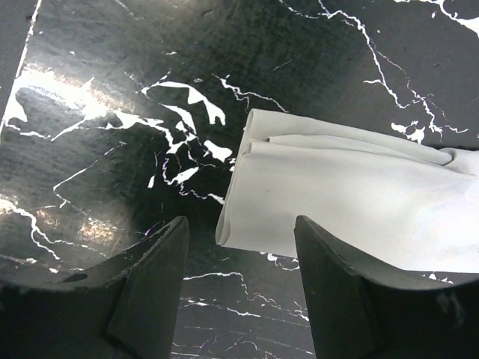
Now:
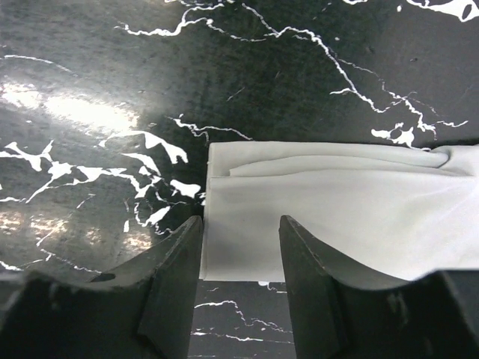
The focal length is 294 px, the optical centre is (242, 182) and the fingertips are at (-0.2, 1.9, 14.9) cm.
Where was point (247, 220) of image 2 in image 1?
[272, 192]
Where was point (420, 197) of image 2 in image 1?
[425, 189]
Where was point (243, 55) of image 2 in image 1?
[296, 29]
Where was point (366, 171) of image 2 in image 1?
[385, 158]
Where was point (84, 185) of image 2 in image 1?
[117, 132]
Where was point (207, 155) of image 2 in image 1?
[245, 120]
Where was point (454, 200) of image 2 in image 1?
[451, 197]
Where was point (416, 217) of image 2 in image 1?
[418, 208]
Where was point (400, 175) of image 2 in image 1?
[413, 166]
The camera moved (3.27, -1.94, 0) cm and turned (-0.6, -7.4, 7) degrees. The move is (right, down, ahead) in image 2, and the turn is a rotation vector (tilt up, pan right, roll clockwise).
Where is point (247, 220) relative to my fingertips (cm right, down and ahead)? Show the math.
In image 1: (272, 192)
Lens distortion: small
Without the rotation = (272, 192) rotated by (0.6, 7.4, -7) degrees = (312, 183)
Parallax in x = 312 - 247 = 65 px
Pixels from centre = 312 - 242 = 70 px
Depth = (focal length · move right - pixels from centre · move ahead) / parallax = (294 · 3.27 - 70 · 0) / 65 = (961.38 - 0) / 65 = 961.38 / 65 = 14.8 cm
Right of the camera = (x - centre x) · depth / focal length = (247 - 242) · 14.8 / 294 = 0.3 cm
Down from the camera = (y - centre y) · depth / focal length = (220 - 182) · 14.8 / 294 = 1.9 cm
Offset = (right, down, depth) - fingertips = (0.3, 1.9, 14.8) - (-0.2, 1.9, 14.9) = (0.5, 0.0, -0.1) cm
Between the fingers? yes
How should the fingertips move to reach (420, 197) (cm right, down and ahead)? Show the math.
In image 1: (425, 189)
Lens distortion: small
Without the rotation = (425, 189) rotated by (0.6, 7.4, -7) degrees = (482, 159)
Parallax in x = 482 - 420 = 62 px
Pixels from centre = 482 - 242 = 240 px
Depth = (focal length · move right - pixels from centre · move ahead) / parallax = (294 · 3.27 - 240 · 0) / 62 = (961.38 - 0) / 62 = 961.38 / 62 = 15.5 cm
Right of the camera = (x - centre x) · depth / focal length = (420 - 242) · 15.5 / 294 = 9.4 cm
Down from the camera = (y - centre y) · depth / focal length = (197 - 182) · 15.5 / 294 = 0.8 cm
Offset = (right, down, depth) - fingertips = (9.4, 0.8, 15.5) - (-0.2, 1.9, 14.9) = (9.6, -1.1, 0.6) cm
Between the fingers? no
